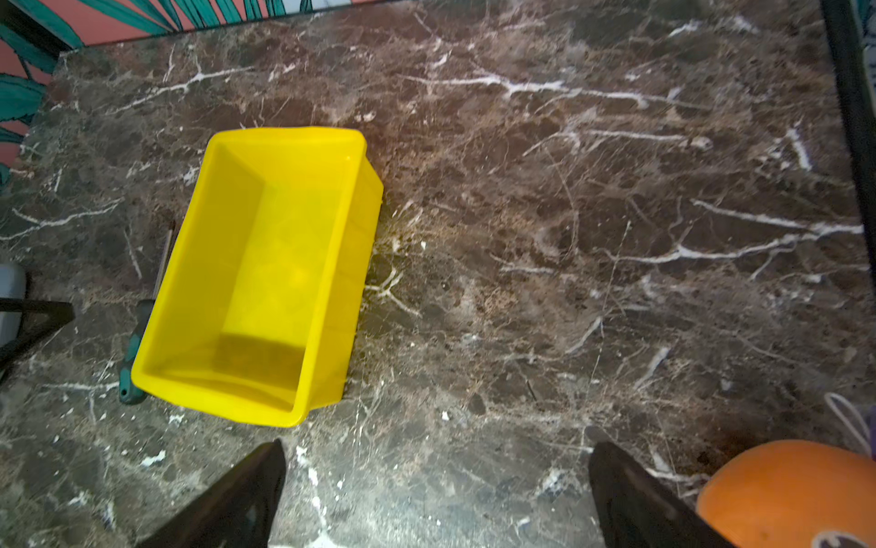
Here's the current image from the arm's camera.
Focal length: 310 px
Which direction and how far sideways to align the fingertips with the bin at (247,343)?
A: 19.7 centimetres right
B: 19.7 centimetres left

B: 19.7 centimetres left

Is 21 centimetres more than the distance from the fingertips to the screwdriver at (129,398)?
A: Yes
B: No

B: No

